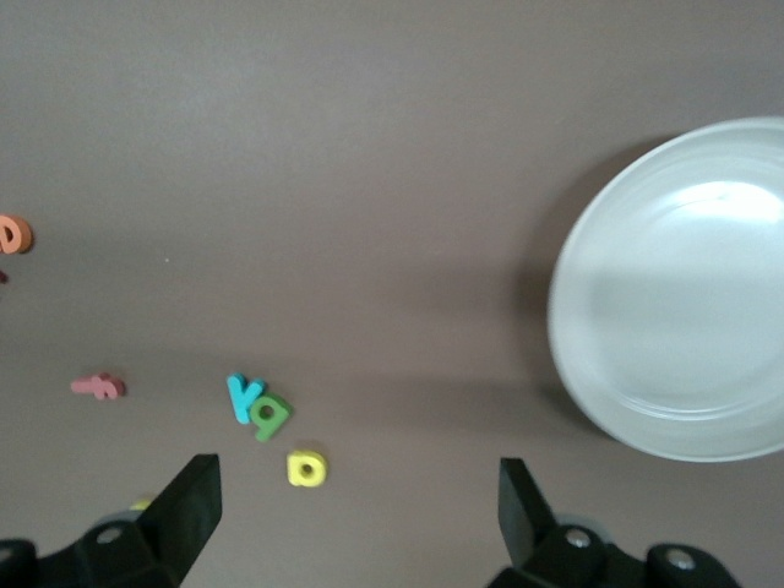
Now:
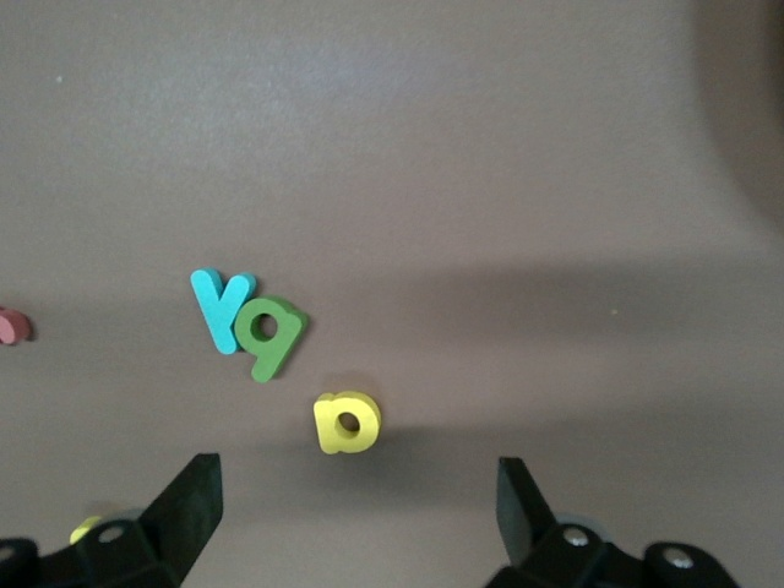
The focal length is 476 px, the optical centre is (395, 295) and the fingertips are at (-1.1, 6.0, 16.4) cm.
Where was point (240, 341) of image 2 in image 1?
[251, 417]
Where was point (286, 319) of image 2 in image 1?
[279, 409]
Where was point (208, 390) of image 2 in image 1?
[228, 441]
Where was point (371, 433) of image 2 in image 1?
[321, 477]
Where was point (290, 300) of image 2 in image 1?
[284, 397]
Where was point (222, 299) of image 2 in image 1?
[244, 394]
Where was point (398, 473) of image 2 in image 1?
[335, 501]
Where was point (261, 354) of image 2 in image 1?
[262, 426]
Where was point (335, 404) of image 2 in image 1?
[301, 460]
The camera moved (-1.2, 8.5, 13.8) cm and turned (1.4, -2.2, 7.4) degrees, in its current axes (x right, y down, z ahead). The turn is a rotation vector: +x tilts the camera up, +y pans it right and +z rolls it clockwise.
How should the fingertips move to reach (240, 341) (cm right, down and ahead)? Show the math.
In image 1: (251, 417)
Lens distortion: small
Without the rotation = (251, 417) rotated by (-1.4, 2.2, -7.4) degrees = (287, 444)
Shift in y = 444 - 341 = 103 px
Pixels from centre = 444 - 295 = 149 px
Depth = (focal length * move down - pixels from centre * move ahead) / shift = (476 * 8.5 - 149 * 13.8) / 103 = (4046 - 2056.2) / 103 = 1989.8 / 103 = 19.3 cm
Right of the camera = (x - centre x) * depth / focal length = (240 - 395) * 19.3 / 476 = -6.3 cm
Down from the camera = (y - centre y) * depth / focal length = (341 - 295) * 19.3 / 476 = 1.9 cm
Offset = (right, down, depth) - fingertips = (-6.3, 1.9, 19.3) - (-1.1, 6.0, 16.4) = (-5.2, -4.1, 2.9) cm
Would closing now pinch that exact spot? no
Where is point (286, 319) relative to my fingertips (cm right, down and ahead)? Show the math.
In image 1: (279, 409)
Lens distortion: small
Without the rotation = (279, 409) rotated by (-1.4, 2.2, -7.4) degrees = (314, 433)
Shift in y = 433 - 319 = 114 px
Pixels from centre = 433 - 295 = 138 px
Depth = (focal length * move down - pixels from centre * move ahead) / shift = (476 * 8.5 - 138 * 13.8) / 114 = (4046 - 1904.4) / 114 = 2141.6 / 114 = 18.8 cm
Right of the camera = (x - centre x) * depth / focal length = (286 - 395) * 18.8 / 476 = -4.3 cm
Down from the camera = (y - centre y) * depth / focal length = (319 - 295) * 18.8 / 476 = 0.9 cm
Offset = (right, down, depth) - fingertips = (-4.3, 0.9, 18.8) - (-1.1, 6.0, 16.4) = (-3.2, -5.1, 2.4) cm
Would closing now pinch that exact spot? no
